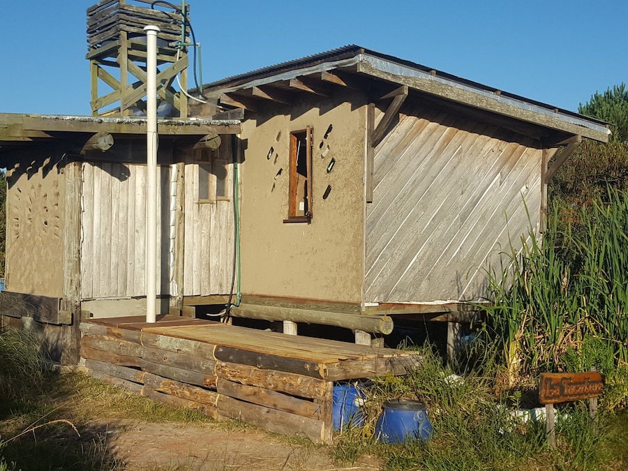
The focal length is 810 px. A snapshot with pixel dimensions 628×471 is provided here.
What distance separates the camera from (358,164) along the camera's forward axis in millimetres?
10076

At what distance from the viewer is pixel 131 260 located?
38.0 ft

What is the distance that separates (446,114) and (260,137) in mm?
2709

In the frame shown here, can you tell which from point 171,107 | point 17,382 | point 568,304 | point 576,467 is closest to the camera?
point 576,467

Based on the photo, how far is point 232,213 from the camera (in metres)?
12.3

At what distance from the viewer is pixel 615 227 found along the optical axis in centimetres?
764

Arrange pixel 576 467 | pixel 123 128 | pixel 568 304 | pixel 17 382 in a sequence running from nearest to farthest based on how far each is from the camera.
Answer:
1. pixel 576 467
2. pixel 568 304
3. pixel 17 382
4. pixel 123 128

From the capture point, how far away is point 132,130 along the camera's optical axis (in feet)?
35.1

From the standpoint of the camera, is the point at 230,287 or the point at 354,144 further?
the point at 230,287

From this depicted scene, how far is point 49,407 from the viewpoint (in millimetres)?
8747

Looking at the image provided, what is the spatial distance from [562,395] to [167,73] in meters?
8.17

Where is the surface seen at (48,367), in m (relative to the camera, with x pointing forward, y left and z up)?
(10.98, 3.61, -1.80)

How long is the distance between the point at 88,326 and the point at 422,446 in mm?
5706

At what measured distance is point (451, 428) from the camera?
22.3ft

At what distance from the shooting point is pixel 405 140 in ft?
34.6

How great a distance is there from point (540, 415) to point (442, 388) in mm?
847

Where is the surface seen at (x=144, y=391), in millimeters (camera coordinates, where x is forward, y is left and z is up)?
(9435, 1985, -1826)

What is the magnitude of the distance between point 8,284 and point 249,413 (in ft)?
21.9

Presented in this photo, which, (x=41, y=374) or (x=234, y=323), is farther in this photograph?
(x=234, y=323)

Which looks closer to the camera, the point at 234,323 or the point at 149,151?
the point at 149,151

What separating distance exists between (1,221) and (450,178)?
18875mm

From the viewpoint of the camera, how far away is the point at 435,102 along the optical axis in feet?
35.5

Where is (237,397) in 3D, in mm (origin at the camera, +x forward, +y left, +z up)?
(8056, 761, -1613)
